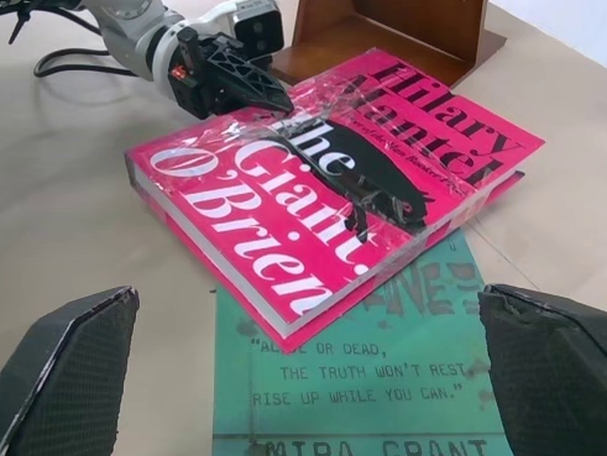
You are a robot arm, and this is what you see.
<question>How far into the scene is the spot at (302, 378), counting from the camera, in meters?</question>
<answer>It's 0.259 m away.</answer>
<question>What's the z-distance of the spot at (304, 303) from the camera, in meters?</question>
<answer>Somewhere near 0.257 m.</answer>
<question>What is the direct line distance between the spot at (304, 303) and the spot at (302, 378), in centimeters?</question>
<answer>About 4.1 cm, straight-line.</answer>
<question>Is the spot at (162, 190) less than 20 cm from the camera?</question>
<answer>No.</answer>
